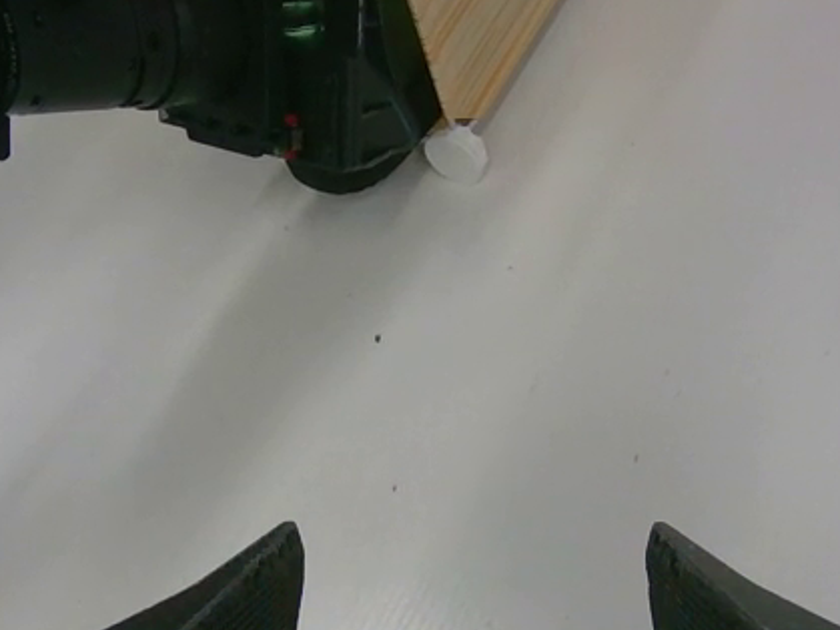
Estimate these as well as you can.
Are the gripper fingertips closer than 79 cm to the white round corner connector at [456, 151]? yes
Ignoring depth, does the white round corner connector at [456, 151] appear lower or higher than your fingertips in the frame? higher
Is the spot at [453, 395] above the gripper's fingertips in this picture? yes
